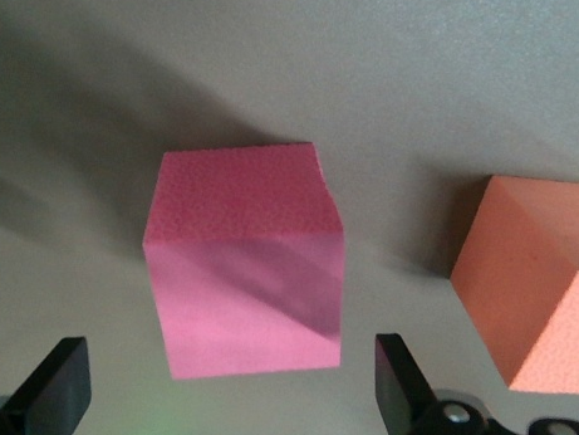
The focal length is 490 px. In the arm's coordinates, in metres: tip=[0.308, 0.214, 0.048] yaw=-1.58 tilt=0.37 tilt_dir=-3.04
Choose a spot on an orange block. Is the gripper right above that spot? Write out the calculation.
Orange block: pixel (559, 269)
Going straight down, the gripper lands at: (233, 341)
Offset right in the image ≈ 0.109 m
Offset up in the image ≈ 0.022 m
Image right, in the arm's axes = (cos(yaw), sin(yaw)) = (cos(-1.58), sin(-1.58)) = (-0.009, -1.000)
Image up, in the arm's axes = (-sin(yaw), cos(yaw)) = (1.000, -0.009)
Move = offset right × image right + offset up × image up = 0.109 × (-0.009, -1.000) + 0.022 × (1.000, -0.009) = (0.021, -0.109) m
Target = tip + move = (0.308, 0.214) + (0.021, -0.109) = (0.329, 0.105) m
Distance to move = √(0.021² + (-0.109)²) = 0.111 m
Lined up (within 0.02 m)? 0.111 ≥ 0.02, so no
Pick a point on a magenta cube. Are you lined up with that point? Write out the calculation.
Magenta cube: pixel (244, 240)
Going straight down, the gripper lands at: (233, 341)
Offset right in the image ≈ 0.005 m
Offset up in the image ≈ 0.047 m
Image right, in the arm's axes = (cos(yaw), sin(yaw)) = (cos(-1.58), sin(-1.58)) = (-0.009, -1.000)
Image up, in the arm's axes = (-sin(yaw), cos(yaw)) = (1.000, -0.009)
Move = offset right × image right + offset up × image up = 0.005 × (-0.009, -1.000) + 0.047 × (1.000, -0.009) = (0.047, -0.005) m
Target = tip + move = (0.308, 0.214) + (0.047, -0.005) = (0.355, 0.209) m
Distance to move = √(0.047² + (-0.005)²) = 0.047 m
Lined up (within 0.02 m)? 0.047 ≥ 0.02, so no
